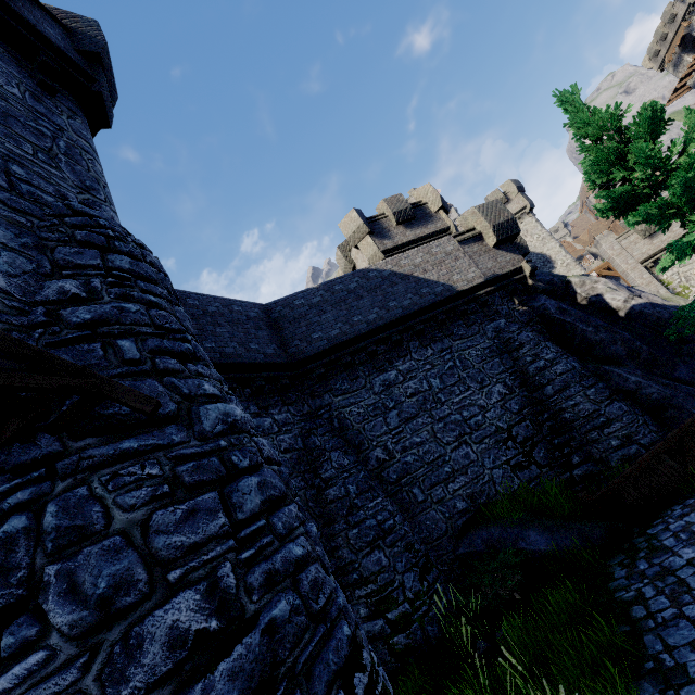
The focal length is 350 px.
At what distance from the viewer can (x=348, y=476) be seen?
9695mm

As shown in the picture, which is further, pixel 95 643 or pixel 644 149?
pixel 644 149

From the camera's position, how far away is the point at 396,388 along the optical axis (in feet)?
39.2

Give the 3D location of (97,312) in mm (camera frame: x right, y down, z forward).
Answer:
(-3188, -449, 4426)

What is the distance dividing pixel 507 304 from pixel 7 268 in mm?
14313

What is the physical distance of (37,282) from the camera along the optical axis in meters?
4.43

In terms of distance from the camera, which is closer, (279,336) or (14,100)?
(14,100)

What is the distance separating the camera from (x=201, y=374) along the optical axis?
498cm

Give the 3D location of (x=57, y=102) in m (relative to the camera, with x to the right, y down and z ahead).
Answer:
(-6.11, -5.15, 7.31)

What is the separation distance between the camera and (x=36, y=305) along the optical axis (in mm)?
4234

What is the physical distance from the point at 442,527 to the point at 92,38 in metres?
16.1

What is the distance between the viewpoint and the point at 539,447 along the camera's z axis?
11.4 m

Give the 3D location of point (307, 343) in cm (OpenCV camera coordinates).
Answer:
(-136, -13, 1189)

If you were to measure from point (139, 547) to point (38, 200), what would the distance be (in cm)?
544

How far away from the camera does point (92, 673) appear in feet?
7.75

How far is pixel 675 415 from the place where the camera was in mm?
10219

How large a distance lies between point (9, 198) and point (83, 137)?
3627 millimetres

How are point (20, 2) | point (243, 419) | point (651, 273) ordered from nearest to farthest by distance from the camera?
point (243, 419), point (20, 2), point (651, 273)

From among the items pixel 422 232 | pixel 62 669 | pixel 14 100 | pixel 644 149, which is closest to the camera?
pixel 62 669

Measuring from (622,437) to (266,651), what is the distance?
11.4m

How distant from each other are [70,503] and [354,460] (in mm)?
7965

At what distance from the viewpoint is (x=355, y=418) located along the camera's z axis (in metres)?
11.4

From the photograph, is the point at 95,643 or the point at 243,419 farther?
the point at 243,419
